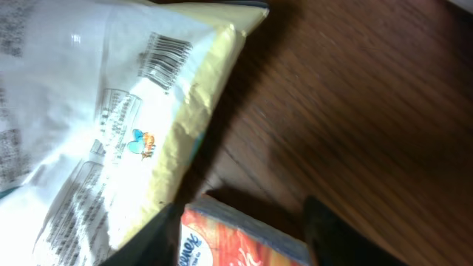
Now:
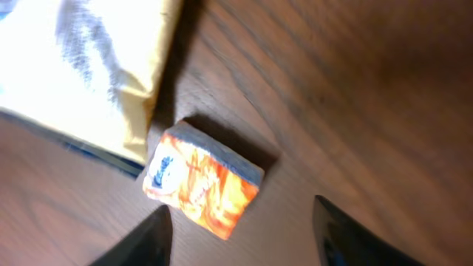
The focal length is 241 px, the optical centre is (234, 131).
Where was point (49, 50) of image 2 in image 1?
[39, 236]
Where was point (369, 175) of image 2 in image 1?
out of view
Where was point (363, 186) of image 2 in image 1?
out of view
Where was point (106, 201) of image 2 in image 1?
out of view
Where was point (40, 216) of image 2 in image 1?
out of view
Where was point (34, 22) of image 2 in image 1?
[32, 210]
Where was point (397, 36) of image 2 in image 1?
[396, 239]
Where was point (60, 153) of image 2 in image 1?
out of view
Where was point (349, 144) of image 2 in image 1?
out of view
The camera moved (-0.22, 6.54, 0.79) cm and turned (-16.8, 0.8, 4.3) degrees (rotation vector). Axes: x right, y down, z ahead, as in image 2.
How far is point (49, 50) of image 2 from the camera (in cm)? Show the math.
Same point in image 1: (39, 236)
Lens distortion: small
Without the rotation = (39, 236) rotated by (16.8, -0.8, -4.3) degrees = (56, 173)
Parallax in y = 173 - 50 = 123 px
Pixels from centre = 173 - 131 = 42 px
Depth = (focal length * move down - pixels from centre * move ahead) / parallax = (241 * 6.54 - 42 * 0.79) / 123 = (1576.14 - 33.18) / 123 = 1542.96 / 123 = 12.5 cm
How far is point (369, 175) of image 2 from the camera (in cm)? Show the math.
Same point in image 1: out of view, so can't triangulate
Depth by eye ~ 16.0 cm
